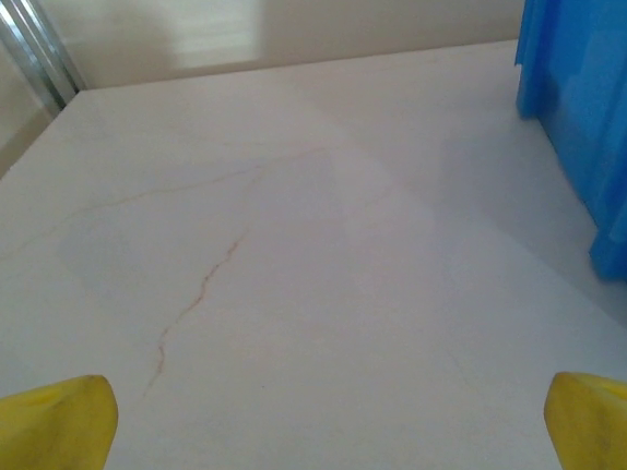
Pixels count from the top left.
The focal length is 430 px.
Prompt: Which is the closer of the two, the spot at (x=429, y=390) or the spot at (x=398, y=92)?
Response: The spot at (x=429, y=390).

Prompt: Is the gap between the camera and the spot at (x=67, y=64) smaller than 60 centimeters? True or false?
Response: True.

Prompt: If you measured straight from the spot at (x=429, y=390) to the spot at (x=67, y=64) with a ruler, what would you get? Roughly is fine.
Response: 47 centimeters.

